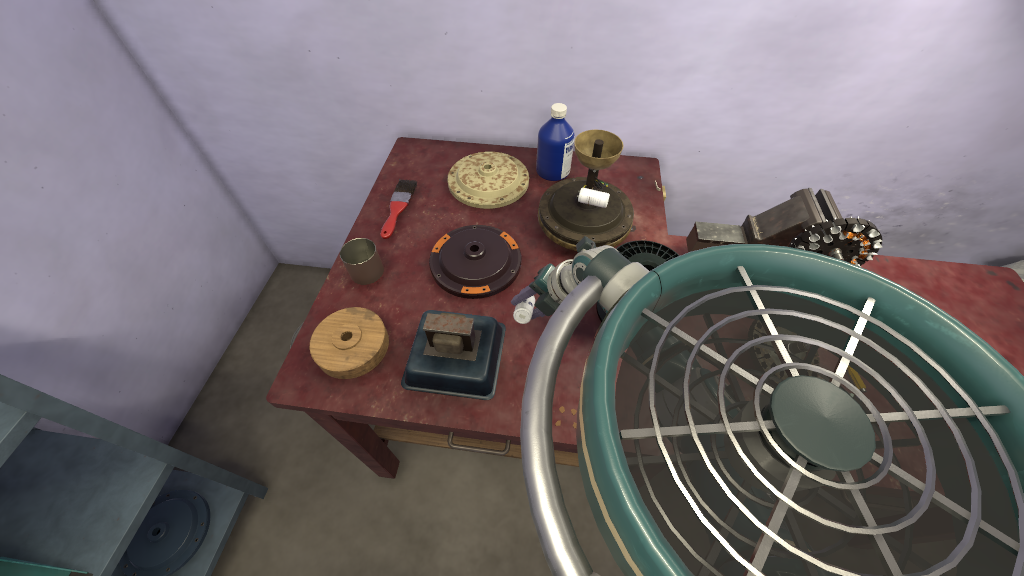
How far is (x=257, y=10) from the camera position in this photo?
3.530ft

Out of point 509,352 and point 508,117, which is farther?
point 508,117

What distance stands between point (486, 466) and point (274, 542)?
2.313 ft

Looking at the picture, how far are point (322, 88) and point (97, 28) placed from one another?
23.23 inches

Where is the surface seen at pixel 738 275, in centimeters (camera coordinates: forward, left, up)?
(27.2, -14.9, 0.8)

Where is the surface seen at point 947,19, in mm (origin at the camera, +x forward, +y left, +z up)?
(898, -948, 584)

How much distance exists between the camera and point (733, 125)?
1.151 meters

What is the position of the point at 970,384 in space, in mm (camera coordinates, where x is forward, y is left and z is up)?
(232, -258, -54)

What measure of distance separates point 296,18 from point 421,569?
5.283 ft

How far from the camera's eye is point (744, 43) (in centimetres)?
98.7

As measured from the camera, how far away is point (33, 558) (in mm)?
887

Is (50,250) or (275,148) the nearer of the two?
(50,250)

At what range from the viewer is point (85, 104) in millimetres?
1120

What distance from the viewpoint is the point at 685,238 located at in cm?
106.3

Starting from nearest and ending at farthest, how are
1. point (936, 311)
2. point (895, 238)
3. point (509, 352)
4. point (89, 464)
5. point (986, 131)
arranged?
point (936, 311), point (509, 352), point (89, 464), point (986, 131), point (895, 238)

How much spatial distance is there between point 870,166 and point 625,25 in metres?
0.839

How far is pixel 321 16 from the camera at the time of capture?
3.499 feet

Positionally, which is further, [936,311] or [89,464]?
[89,464]

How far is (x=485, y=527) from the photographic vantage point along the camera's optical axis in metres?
1.340

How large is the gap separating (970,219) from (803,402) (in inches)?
66.85

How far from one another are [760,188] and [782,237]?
506 mm

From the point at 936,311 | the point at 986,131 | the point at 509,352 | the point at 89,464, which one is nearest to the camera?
the point at 936,311

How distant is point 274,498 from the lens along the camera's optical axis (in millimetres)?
1390
